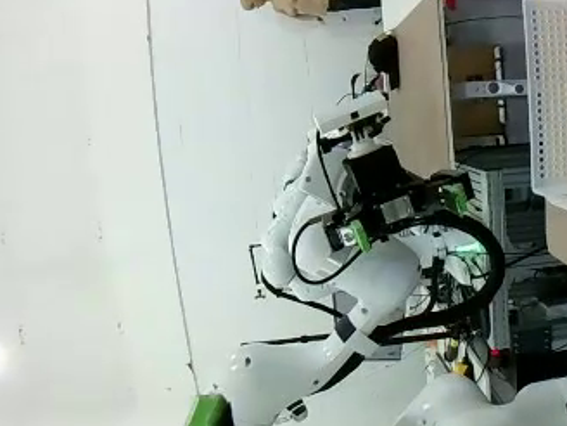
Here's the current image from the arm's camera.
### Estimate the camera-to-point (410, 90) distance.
Approximately 2.16 meters.

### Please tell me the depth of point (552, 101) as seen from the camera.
Maybe 0.82 meters.

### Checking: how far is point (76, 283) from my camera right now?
Depth: 5.02 meters.

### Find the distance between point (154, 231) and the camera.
It's about 4.94 meters away.

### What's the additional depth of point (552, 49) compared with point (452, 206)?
About 0.22 meters further away.

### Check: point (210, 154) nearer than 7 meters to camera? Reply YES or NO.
YES

